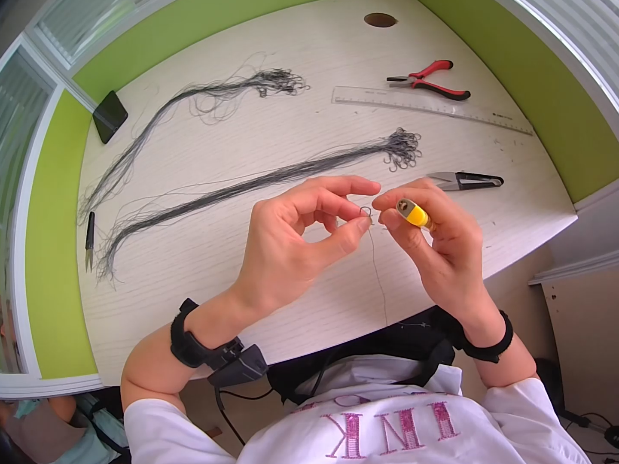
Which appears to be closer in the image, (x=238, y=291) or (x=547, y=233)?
(x=238, y=291)

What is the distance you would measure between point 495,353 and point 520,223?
16.1cm

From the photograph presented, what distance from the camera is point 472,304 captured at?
0.177m

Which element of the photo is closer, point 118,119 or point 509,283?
point 118,119

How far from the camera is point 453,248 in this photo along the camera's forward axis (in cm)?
16.6

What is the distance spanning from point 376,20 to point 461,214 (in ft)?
1.405

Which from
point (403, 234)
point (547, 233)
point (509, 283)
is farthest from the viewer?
point (509, 283)

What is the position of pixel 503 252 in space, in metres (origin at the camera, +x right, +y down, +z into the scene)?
(0.224, 0.026, 0.246)

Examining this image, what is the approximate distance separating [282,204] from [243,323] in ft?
0.312

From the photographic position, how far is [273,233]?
17.9 cm

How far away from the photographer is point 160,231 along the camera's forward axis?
12.53 inches

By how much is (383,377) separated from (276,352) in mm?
185

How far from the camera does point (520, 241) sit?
9.58 inches

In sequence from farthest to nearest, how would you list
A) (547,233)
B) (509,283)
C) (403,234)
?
(509,283) > (547,233) > (403,234)

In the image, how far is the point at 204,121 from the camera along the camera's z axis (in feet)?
1.149

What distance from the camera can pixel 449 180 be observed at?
0.892 ft

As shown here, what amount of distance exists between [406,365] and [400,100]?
0.401m

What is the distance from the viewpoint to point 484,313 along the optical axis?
0.590 feet

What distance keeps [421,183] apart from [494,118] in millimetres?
231

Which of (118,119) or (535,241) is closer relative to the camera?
(535,241)

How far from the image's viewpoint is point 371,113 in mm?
311

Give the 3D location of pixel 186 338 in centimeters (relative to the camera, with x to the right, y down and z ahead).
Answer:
(-11.0, 9.2, 20.1)

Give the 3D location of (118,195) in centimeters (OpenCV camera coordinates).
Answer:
(-32.1, -5.5, 35.1)
